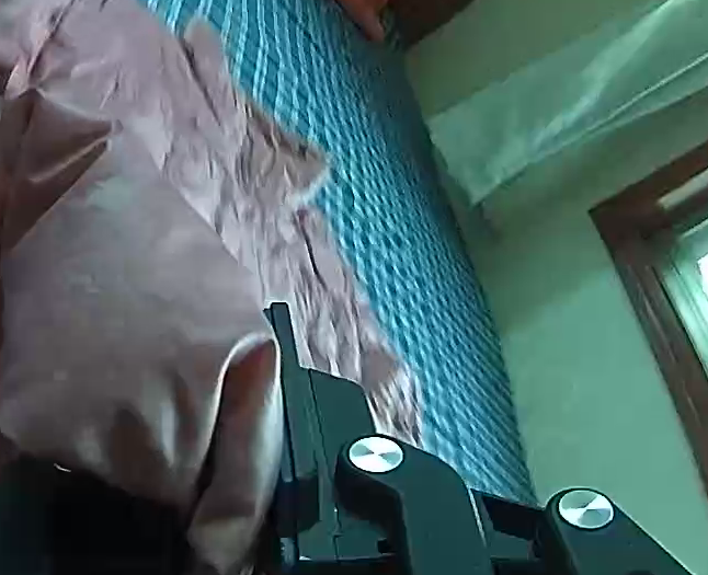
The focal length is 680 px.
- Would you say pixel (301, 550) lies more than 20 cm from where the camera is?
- no
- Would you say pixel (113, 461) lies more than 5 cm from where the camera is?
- yes
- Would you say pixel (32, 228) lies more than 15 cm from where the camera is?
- no
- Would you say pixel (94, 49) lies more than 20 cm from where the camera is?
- yes
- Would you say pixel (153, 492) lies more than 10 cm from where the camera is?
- no
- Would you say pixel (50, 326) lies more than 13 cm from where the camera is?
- no
